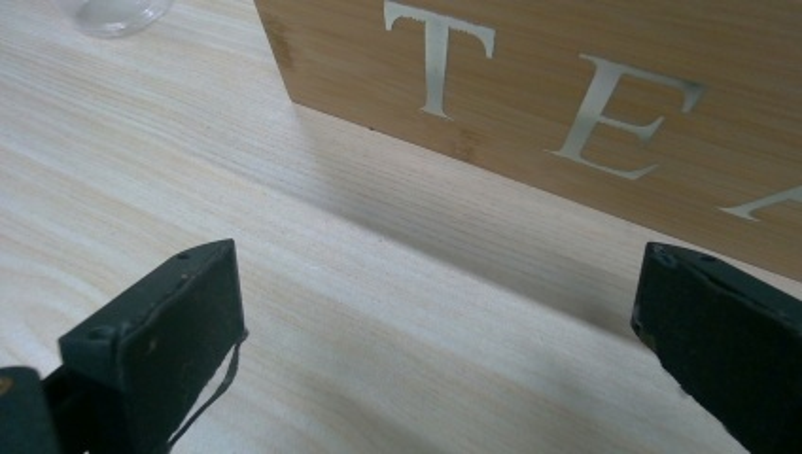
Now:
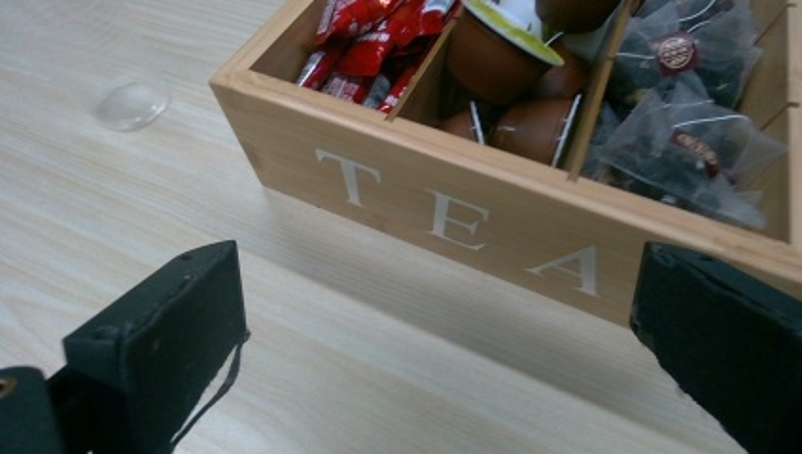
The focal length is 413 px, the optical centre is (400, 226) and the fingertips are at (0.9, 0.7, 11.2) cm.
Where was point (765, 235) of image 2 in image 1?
out of view
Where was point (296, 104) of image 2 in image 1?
out of view
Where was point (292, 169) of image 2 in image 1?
[339, 59]
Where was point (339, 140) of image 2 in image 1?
out of view
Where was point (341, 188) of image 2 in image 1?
[416, 83]
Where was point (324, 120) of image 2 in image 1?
out of view
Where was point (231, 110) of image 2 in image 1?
out of view
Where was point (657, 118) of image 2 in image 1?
out of view
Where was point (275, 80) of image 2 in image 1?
out of view
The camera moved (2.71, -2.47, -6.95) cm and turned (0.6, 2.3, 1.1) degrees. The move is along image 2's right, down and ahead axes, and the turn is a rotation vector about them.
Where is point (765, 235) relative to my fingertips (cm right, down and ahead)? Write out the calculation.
Same point in image 1: out of view, so can't triangulate
Estimated depth ≈ 13.9 cm
Right of the camera = (x - centre x) * depth / focal length = (765 - 400) * 13.9 / 413 = 12.3 cm
Down from the camera = (y - centre y) * depth / focal length = (235 - 226) * 13.9 / 413 = 0.3 cm
From the fingertips = (right, down, depth) - fingertips = (12.3, 0.3, 13.9) - (0.9, 0.7, 11.2) = (11.4, -0.4, 2.7) cm
Is that point where the fingertips would close? no
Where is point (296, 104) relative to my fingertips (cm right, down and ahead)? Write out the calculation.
Same point in image 1: out of view, so can't triangulate
Estimated depth ≈ 16.2 cm
Right of the camera = (x - centre x) * depth / focal length = (296 - 400) * 16.2 / 413 = -4.1 cm
Down from the camera = (y - centre y) * depth / focal length = (104 - 226) * 16.2 / 413 = -4.8 cm
From the fingertips = (right, down, depth) - fingertips = (-4.1, -4.8, 16.2) - (0.9, 0.7, 11.2) = (-5.0, -5.5, 5.0) cm
Is that point where the fingertips would close? no
